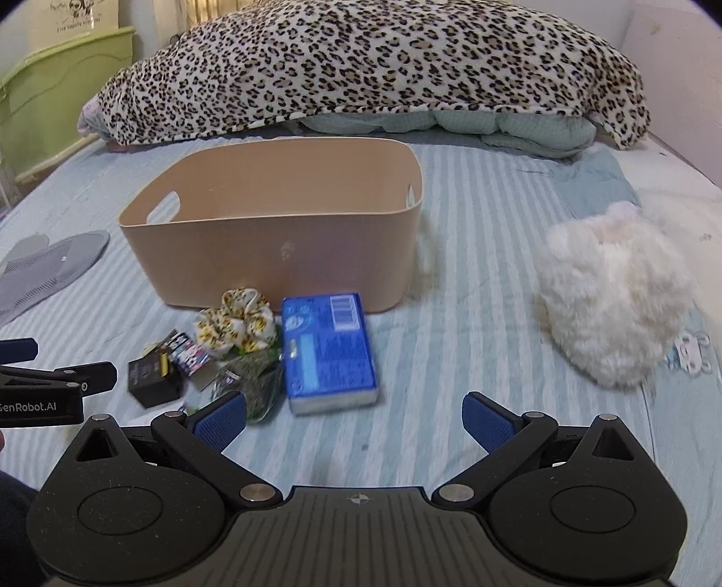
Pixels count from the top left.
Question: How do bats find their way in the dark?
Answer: Many bats make high-pitched calls and listen for the echoes.

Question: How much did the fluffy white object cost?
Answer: I can't tell its price from the photo.

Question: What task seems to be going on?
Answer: Putting small items into a bin

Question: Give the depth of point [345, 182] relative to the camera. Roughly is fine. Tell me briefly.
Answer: That's 42 centimeters.

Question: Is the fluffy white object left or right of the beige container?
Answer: Right

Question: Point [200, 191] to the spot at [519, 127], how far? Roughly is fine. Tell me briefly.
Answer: Around 66 centimeters.

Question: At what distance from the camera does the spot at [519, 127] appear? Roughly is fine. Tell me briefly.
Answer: I'd say 60 centimeters.

